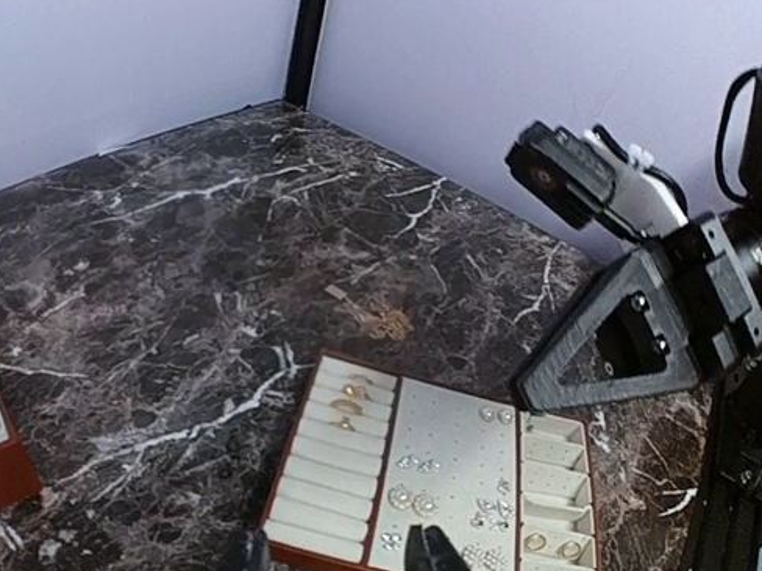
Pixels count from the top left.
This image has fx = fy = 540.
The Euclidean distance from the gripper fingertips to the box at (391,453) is 24 cm.
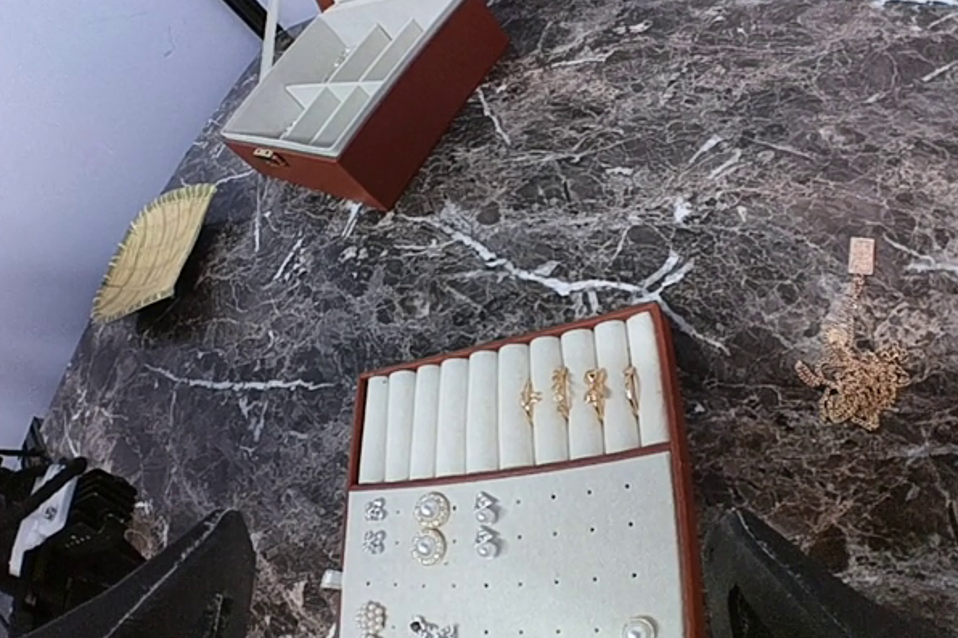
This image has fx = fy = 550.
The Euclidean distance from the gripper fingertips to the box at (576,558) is 10 cm.
